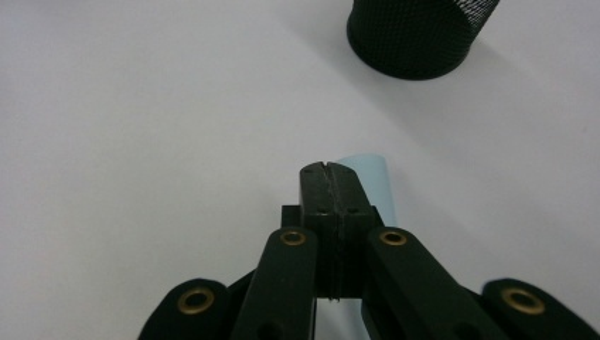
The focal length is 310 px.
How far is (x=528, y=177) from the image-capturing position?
0.167 m

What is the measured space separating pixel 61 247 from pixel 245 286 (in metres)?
0.144

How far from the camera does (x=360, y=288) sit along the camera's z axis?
0.078 meters

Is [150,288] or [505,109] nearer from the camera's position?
[150,288]

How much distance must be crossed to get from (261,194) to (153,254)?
0.062 m

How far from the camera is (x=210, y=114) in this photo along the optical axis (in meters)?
0.188

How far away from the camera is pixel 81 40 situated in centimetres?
21.4

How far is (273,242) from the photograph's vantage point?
7.0 cm

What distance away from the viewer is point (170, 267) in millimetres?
152

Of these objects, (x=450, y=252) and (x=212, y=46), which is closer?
(x=450, y=252)

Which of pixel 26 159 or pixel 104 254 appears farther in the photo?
pixel 26 159

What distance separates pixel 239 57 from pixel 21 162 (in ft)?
0.469

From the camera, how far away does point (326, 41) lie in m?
0.209

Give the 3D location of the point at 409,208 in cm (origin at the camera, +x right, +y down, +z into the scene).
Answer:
(5.8, 2.1, 16.2)

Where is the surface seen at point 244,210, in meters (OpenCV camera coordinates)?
(-0.029, 0.022, 0.163)

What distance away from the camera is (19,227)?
161 millimetres

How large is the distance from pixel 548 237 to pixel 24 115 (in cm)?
30.6

